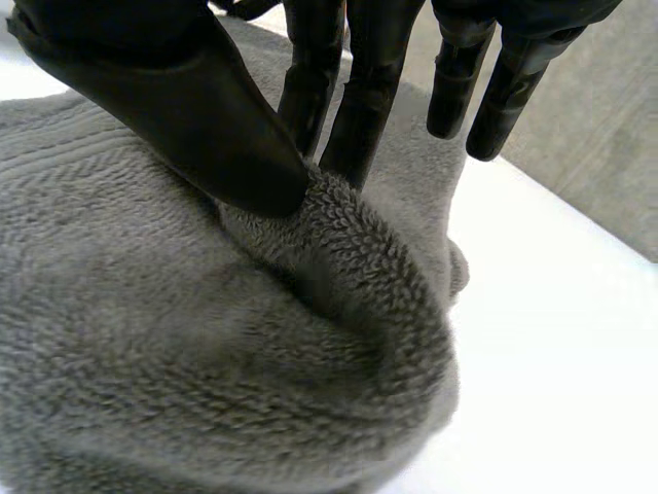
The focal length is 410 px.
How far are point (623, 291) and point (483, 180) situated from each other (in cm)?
21.7

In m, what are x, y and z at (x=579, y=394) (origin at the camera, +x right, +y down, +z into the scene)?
(0.211, 0.125, 0.333)

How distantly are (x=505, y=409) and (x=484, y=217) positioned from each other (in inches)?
9.77

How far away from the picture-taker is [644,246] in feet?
1.835

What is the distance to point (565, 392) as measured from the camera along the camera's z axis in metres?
0.332

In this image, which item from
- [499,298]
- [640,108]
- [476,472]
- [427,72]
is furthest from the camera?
[427,72]

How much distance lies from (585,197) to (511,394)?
0.426 meters

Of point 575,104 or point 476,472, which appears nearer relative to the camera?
point 476,472

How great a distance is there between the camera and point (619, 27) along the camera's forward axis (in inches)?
21.81

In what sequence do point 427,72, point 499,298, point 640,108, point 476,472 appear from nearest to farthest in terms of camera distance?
point 476,472 → point 499,298 → point 640,108 → point 427,72

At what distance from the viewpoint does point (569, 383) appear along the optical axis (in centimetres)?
34.0

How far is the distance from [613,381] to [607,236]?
0.293m

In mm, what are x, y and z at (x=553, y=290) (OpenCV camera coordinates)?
(239, 49, 421)

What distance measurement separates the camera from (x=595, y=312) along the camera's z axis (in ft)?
1.374

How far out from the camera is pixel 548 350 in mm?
359

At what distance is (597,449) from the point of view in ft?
0.989

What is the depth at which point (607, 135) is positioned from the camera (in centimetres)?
57.8

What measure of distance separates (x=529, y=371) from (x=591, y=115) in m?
0.445

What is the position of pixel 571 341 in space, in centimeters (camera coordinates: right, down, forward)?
(22.9, 9.1, 37.5)

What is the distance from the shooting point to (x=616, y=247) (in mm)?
549

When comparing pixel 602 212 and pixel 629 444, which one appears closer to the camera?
pixel 629 444

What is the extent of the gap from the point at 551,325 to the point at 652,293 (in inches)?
8.04
